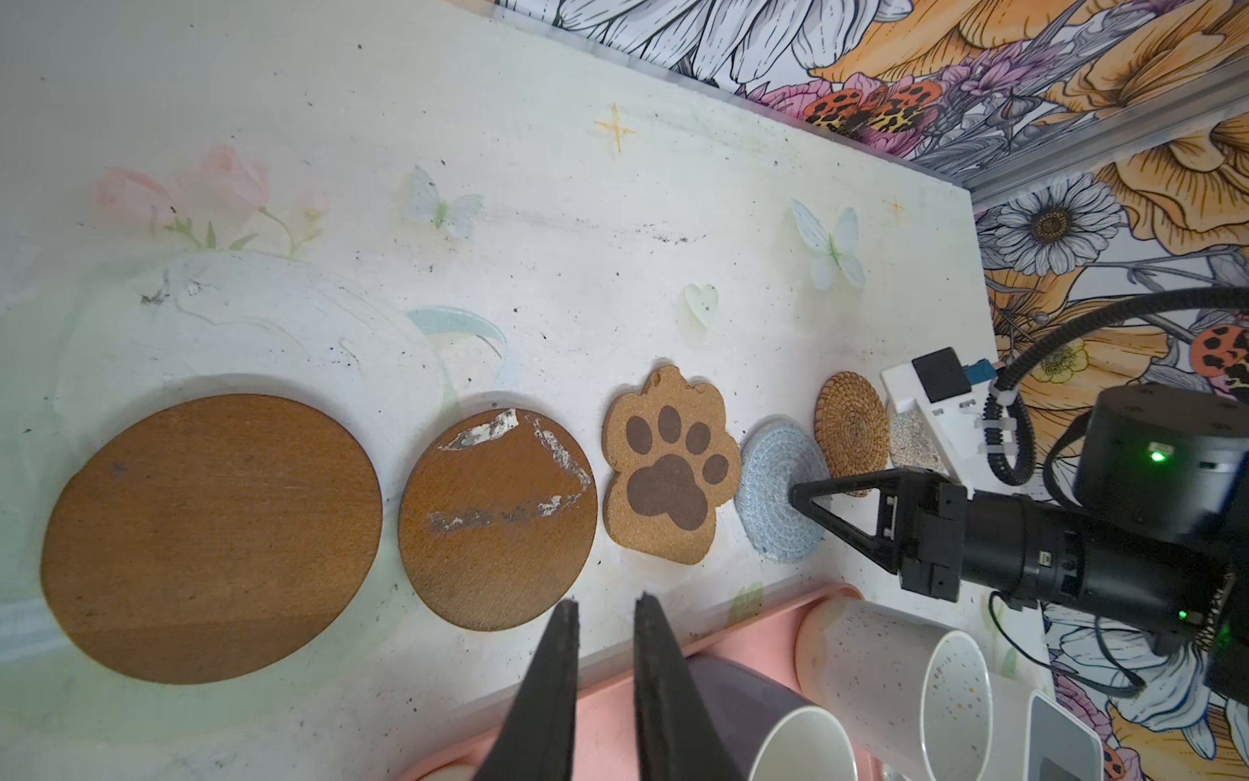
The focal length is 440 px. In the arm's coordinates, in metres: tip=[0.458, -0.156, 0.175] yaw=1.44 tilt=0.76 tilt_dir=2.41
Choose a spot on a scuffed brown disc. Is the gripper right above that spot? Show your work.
Scuffed brown disc: at (497, 520)
Going straight down, the gripper lands at: (469, 518)
Gap right in the picture ≈ 0.016 m
Gap up in the picture ≈ -0.003 m
Picture right, in the arm's axes = (cos(yaw), sin(yaw)) = (cos(1.44), sin(1.44)) = (0.130, 0.991)
Picture up, in the arm's axes = (-sin(yaw), cos(yaw)) = (-0.991, 0.130)
Move = gap right × picture right + gap up × picture up = 0.016 × (0.130, 0.991) + (-0.003) × (-0.991, 0.130) = (0.005, 0.015) m
New position = tip + move = (0.458, -0.156) + (0.005, 0.015) = (0.463, -0.141) m
Distance to move = √(0.005² + 0.015²) = 0.016 m
Lined up (within 0.02 m)? 0.016 < 0.02, so yes
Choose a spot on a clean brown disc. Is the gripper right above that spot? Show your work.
Clean brown disc: at (209, 534)
Going straight down, the gripper lands at: (469, 518)
Gap right in the picture ≈ -0.106 m
Gap up in the picture ≈ 0.001 m
Picture right, in the arm's axes = (cos(yaw), sin(yaw)) = (cos(1.44), sin(1.44)) = (0.130, 0.991)
Picture up, in the arm's axes = (-sin(yaw), cos(yaw)) = (-0.991, 0.130)
Move = gap right × picture right + gap up × picture up = -0.106 × (0.130, 0.991) + 0.001 × (-0.991, 0.130) = (-0.015, -0.105) m
New position = tip + move = (0.458, -0.156) + (-0.015, -0.105) = (0.443, -0.261) m
Distance to move = √((-0.015)² + (-0.105)²) = 0.106 m
Lined up (within 0.02 m)? 0.106 ≥ 0.02, so no
